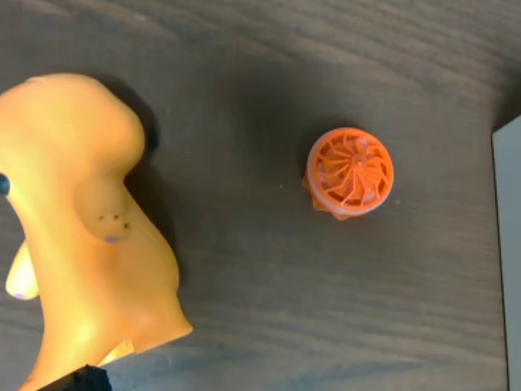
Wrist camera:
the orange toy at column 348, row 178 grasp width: 5.2 centimeters.
